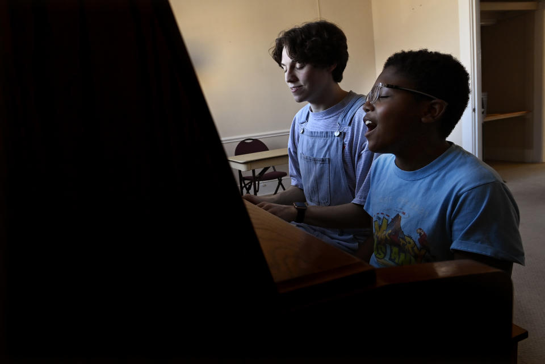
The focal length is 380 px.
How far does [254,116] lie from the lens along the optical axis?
20.2 feet

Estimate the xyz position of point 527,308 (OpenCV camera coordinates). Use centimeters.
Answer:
(149, 74, 221)

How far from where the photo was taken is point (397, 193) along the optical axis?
3.74 feet

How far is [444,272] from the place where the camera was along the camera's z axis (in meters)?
0.43

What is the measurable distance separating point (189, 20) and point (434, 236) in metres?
5.49

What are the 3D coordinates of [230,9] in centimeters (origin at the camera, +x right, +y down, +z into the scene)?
(-64, -264, 582)

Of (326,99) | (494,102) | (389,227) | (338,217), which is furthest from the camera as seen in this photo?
(494,102)

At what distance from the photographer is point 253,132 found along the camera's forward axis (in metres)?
6.18

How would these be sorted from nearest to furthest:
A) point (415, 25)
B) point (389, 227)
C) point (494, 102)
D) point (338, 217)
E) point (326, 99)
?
point (389, 227) → point (338, 217) → point (326, 99) → point (415, 25) → point (494, 102)

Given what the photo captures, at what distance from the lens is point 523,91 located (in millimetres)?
6703

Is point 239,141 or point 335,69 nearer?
point 335,69

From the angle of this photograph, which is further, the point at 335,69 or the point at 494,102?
the point at 494,102

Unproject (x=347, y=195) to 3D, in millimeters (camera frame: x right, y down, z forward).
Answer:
(320, 57, 1627)

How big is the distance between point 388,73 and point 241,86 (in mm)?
5108

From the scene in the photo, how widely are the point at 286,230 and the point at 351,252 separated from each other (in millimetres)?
886

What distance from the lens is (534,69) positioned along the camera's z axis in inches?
251

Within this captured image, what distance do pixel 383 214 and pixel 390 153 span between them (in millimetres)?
214

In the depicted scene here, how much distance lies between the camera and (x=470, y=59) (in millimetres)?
4691

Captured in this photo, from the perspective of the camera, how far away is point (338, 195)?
164cm

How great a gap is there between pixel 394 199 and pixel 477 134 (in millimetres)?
4308

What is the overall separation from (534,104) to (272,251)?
24.7 feet

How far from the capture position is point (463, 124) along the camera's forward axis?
16.2 ft
